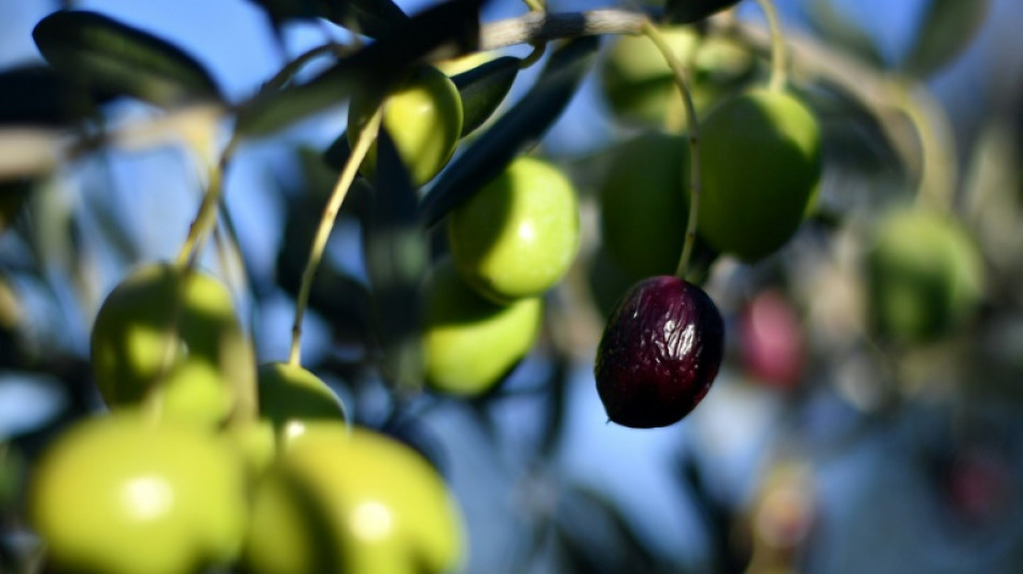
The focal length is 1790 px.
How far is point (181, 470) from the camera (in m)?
0.192
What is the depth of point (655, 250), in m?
0.270
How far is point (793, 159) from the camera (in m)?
0.262
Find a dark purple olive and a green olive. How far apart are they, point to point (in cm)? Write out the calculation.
Dark purple olive: pixel (658, 352), depth ≈ 23.2 cm
Green olive: pixel (757, 171), depth ≈ 25.9 cm
Gap in the image plane ≈ 3.0 cm
Depth gap = 25.9 − 23.2 = 2.7 cm
Straight-line distance = √(gap in the image plane² + depth gap²) = √(3.0² + 2.7²) = 4.0 cm
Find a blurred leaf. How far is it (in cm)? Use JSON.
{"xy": [395, 266], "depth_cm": 21.5}
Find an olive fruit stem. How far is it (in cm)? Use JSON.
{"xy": [328, 224], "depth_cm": 21.7}
